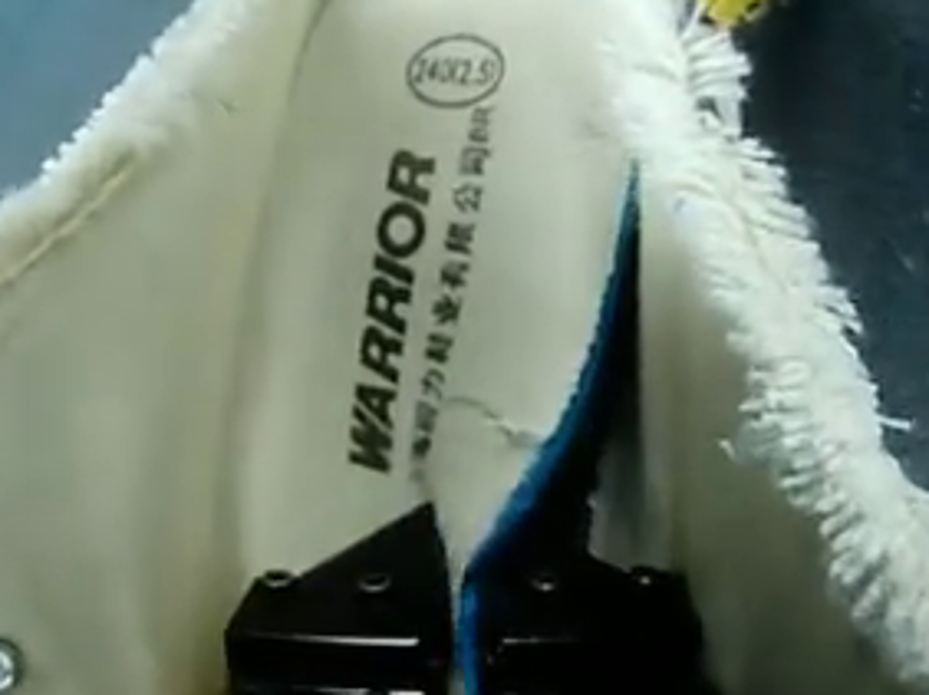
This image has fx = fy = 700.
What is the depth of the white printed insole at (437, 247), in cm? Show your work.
Physical size ~ 5.1 cm
Opposite edges: (268, 209), (606, 286)
Size in the image = sqrt((606 - 268)**2 + (286 - 209)**2) = 347 px
Depth = focal length * physical size / size in the image = 700 * 5.1 / 347 = 10.3 cm
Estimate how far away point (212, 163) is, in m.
0.09
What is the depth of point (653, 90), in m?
0.08
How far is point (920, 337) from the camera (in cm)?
8.7
